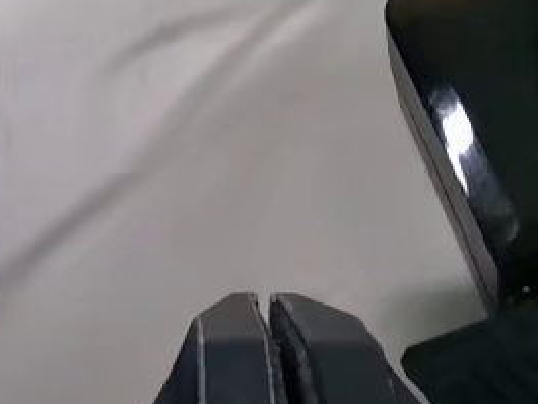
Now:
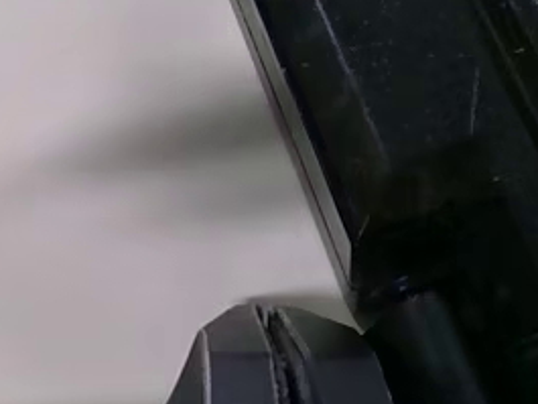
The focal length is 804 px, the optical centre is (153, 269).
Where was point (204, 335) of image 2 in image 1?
on the gripper
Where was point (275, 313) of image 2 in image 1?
on the gripper
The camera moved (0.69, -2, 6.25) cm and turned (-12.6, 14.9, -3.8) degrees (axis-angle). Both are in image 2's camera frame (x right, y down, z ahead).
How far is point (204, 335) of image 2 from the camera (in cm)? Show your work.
Match in image 1: it moves with the camera, so can't triangulate
Depth ≈ 8.7 cm
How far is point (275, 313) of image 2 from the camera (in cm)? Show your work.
Match in image 1: it moves with the camera, so can't triangulate
Depth ≈ 8.9 cm
